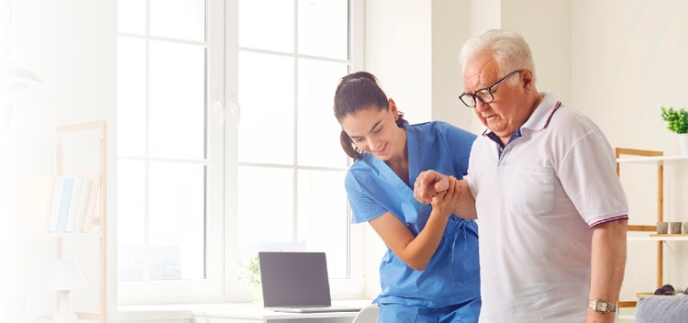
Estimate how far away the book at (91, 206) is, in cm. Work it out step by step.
Opposite edges: (93, 173), (89, 231)
True span ≈ 21.1 cm
Span in pixels = √((93 - 89)² + (231 - 173)²) = 58 px
Focal length ≈ 920 px
Distance from the camera = focal length × true span / span in pixels = 920 × 21.1 / 58 = 334.7 cm
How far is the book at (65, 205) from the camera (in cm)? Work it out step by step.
Opposite edges: (69, 177), (61, 232)
True span ≈ 19.7 cm
Span in pixels = √((69 - 61)² + (232 - 177)²) = 56 px
Distance from the camera = focal length × true span / span in pixels = 920 × 19.7 / 56 = 323.6 cm
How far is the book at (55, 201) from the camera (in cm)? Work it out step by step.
Opposite edges: (60, 176), (51, 232)
True span ≈ 20.0 cm
Span in pixels = √((60 - 51)² + (232 - 176)²) = 57 px
Distance from the camera = focal length × true span / span in pixels = 920 × 20.0 / 57 = 322.8 cm
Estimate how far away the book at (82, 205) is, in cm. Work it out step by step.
Opposite edges: (87, 178), (78, 232)
True span ≈ 20.0 cm
Span in pixels = √((87 - 78)² + (232 - 178)²) = 55 px
Distance from the camera = focal length × true span / span in pixels = 920 × 20.0 / 55 = 334.5 cm
